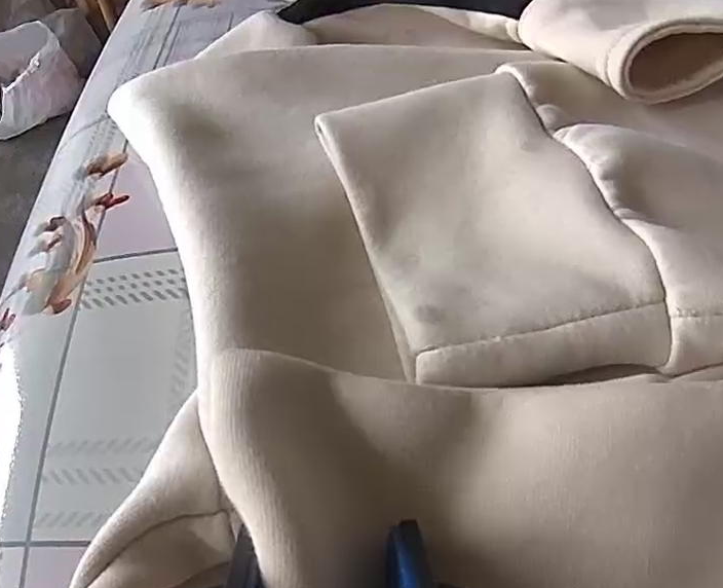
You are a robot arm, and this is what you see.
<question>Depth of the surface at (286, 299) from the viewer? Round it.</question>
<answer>0.15 metres</answer>
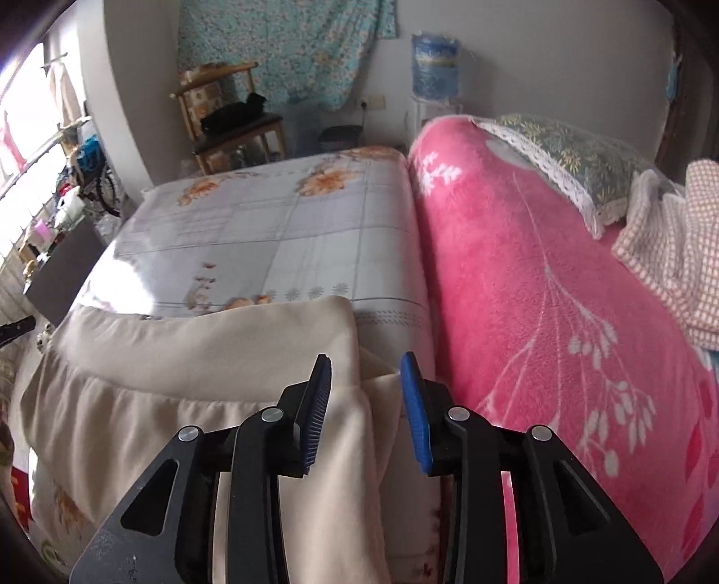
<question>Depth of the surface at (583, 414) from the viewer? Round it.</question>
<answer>0.13 metres</answer>
